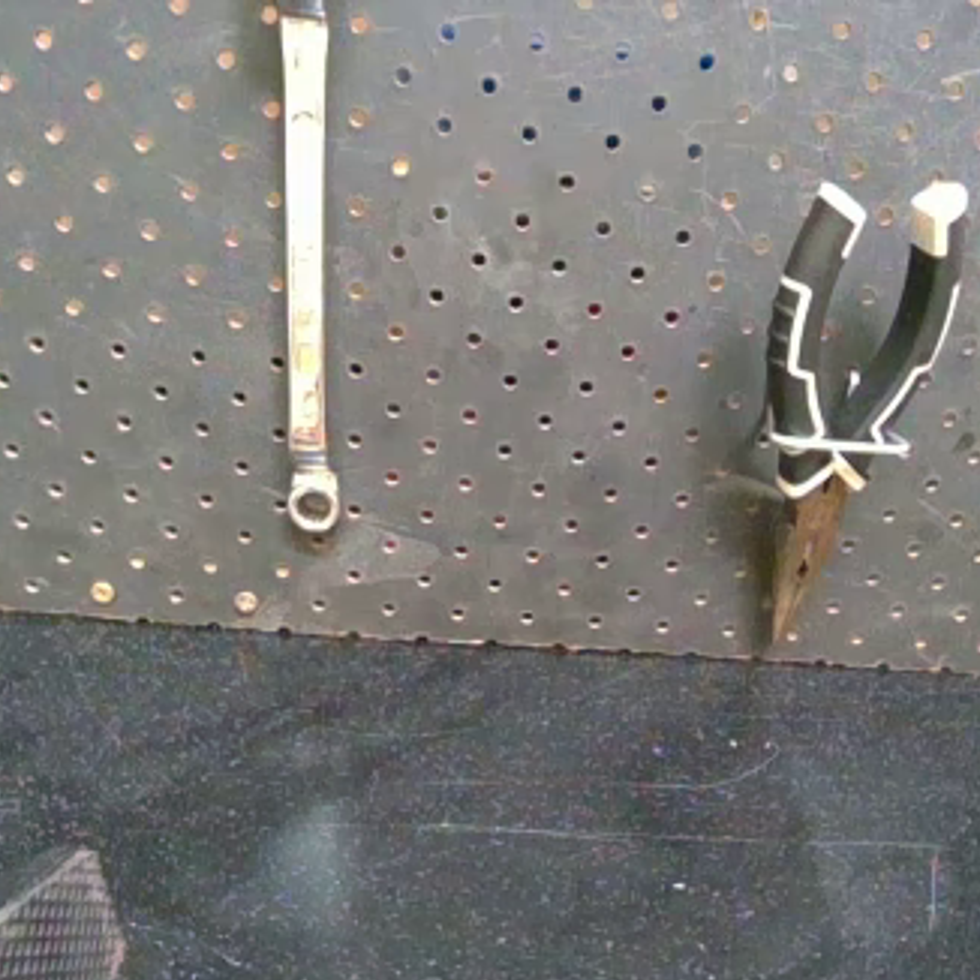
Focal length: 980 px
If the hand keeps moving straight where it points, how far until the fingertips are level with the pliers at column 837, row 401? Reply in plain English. 26.0 centimeters from the fingertips.
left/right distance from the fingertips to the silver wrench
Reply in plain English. 9.0 centimeters left, approximately.
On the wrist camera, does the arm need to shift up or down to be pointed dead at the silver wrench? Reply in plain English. Up, in the image.
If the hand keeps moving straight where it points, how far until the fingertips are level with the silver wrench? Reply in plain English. The silver wrench is 23.9 centimeters ahead.
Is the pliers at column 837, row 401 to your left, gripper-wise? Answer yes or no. No.
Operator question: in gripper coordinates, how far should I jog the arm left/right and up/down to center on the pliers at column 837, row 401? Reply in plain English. You'd move 8.0 centimeters right and 3.3 centimeters down.
